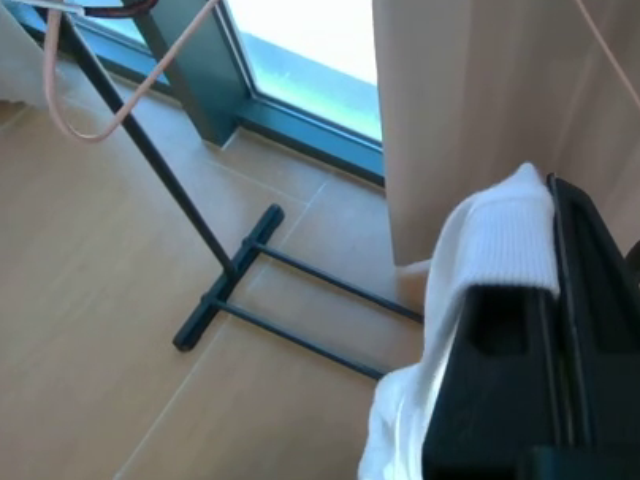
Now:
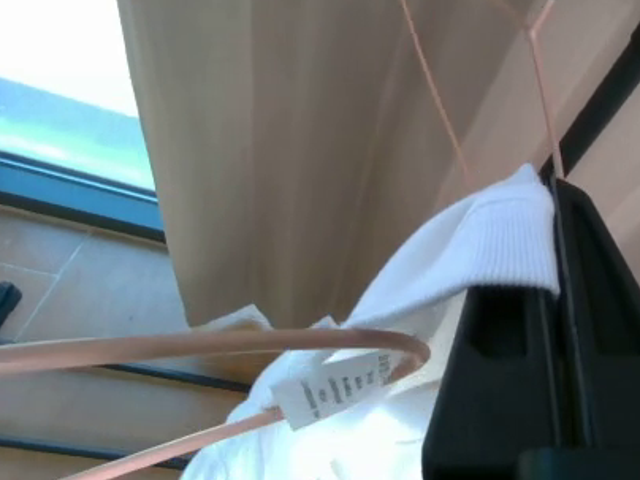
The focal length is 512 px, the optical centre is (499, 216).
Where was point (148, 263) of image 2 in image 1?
[371, 203]
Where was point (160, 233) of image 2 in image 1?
[382, 179]
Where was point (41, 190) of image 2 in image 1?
[305, 135]
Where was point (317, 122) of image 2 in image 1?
[521, 82]
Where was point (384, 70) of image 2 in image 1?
[589, 30]
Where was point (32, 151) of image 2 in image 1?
[302, 103]
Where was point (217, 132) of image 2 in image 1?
[435, 88]
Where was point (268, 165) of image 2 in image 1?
[474, 122]
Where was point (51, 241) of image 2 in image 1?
[307, 176]
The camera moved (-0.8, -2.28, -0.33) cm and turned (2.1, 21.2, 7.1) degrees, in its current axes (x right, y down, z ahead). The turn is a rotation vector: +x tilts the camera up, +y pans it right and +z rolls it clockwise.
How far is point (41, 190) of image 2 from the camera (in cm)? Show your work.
In image 1: (305, 135)
Lens distortion: too large to triangulate
Estimated depth ≈ 114.0 cm
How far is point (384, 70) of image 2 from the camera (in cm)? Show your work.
In image 1: (589, 30)
Lens distortion: small
With the camera's turn undone = (589, 30) rotated by (-2.1, -21.2, -7.1) degrees = (375, 51)
Shift in y = 51 − 70 = -19 px
Pixels from centre = 51 − 216 = -165 px
Depth = (focal length × move down − pixels from centre × move ahead) / shift = (512 × (-2.28) − (-165) × (-0.33)) / (-19) = (-1167.36 − 54.45) / (-19) = -1221.81 / (-19) = 64.3 cm
